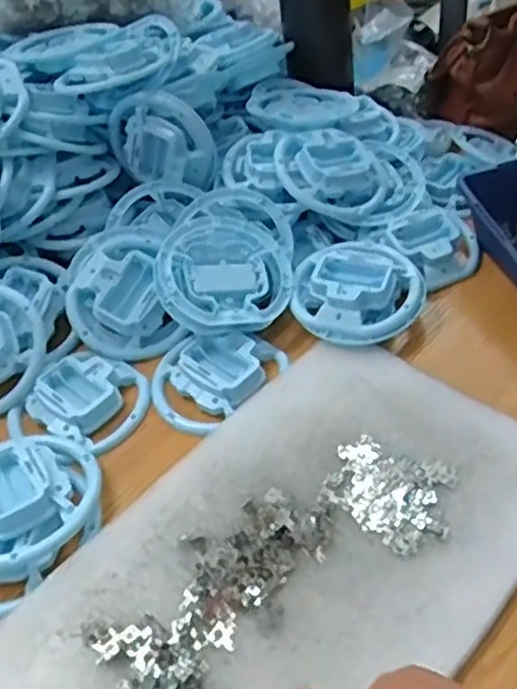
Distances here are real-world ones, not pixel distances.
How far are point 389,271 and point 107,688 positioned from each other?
0.335 m

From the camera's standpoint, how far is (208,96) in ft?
2.101

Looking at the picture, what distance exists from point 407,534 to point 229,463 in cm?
12.6

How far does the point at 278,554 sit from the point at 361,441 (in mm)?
96

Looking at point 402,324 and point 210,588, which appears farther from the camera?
point 402,324

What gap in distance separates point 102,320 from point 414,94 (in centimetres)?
41.5

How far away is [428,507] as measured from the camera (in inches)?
17.02

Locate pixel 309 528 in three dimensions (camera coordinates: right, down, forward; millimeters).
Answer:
(31, 109, 427)

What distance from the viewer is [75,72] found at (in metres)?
0.604

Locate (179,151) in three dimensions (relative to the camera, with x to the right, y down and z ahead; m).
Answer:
(-0.070, -0.170, 0.614)

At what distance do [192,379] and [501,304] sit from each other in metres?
0.256

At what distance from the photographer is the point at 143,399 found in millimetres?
532

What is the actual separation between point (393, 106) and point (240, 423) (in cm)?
42.3

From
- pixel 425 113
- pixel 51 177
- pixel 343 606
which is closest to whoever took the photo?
pixel 343 606

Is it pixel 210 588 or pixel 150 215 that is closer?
pixel 210 588

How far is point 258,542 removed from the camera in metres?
0.427

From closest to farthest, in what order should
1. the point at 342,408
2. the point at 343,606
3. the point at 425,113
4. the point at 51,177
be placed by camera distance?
1. the point at 343,606
2. the point at 342,408
3. the point at 51,177
4. the point at 425,113

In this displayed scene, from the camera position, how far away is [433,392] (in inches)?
19.62

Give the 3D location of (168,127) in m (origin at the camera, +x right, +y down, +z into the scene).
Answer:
(-0.079, -0.189, 0.607)

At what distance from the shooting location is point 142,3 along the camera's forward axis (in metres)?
0.711

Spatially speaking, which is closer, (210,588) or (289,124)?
(210,588)

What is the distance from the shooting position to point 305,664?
0.383 meters

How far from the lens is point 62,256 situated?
24.92 inches
